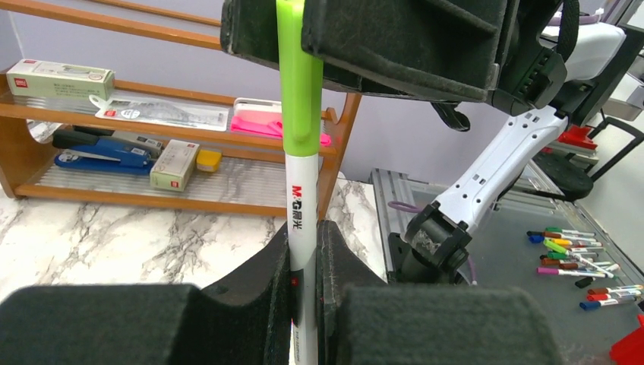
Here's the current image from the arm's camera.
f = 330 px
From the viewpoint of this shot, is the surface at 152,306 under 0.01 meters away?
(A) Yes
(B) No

B

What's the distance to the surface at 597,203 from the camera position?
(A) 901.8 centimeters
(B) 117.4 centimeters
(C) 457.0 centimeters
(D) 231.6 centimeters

D

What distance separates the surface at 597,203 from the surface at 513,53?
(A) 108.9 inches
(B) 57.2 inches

A

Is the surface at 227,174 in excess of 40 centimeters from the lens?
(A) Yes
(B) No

A

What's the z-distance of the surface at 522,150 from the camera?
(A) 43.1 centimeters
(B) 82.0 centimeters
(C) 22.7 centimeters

A

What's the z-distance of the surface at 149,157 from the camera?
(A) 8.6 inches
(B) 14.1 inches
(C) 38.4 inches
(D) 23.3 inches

D

